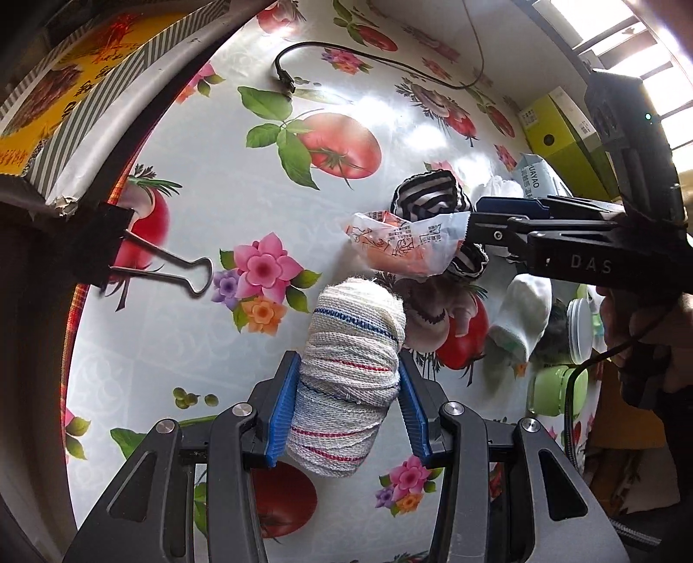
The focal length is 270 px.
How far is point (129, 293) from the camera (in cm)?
11.4
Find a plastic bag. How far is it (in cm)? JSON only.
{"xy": [393, 245], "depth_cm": 13.7}
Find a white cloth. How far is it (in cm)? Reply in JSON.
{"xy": [520, 323], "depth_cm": 18.4}
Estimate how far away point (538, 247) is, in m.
0.095
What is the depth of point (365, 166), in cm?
18.7
